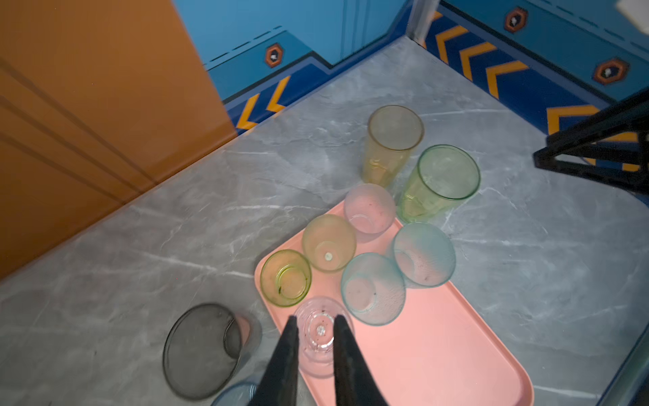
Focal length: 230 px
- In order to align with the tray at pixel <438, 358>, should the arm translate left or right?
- Right.
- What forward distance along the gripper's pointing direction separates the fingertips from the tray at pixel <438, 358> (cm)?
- 14.3cm.
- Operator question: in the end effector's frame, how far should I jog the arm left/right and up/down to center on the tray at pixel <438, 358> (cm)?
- Right 18.3cm, down 27.0cm.
